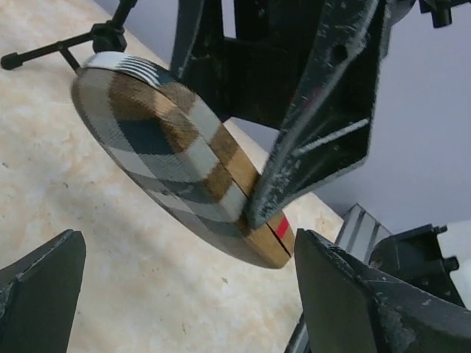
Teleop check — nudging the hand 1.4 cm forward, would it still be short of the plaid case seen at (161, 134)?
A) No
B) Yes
B
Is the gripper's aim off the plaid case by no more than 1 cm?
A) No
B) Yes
A
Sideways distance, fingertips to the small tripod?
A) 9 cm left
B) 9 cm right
A
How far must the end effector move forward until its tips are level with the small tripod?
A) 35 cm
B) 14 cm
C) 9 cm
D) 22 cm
A
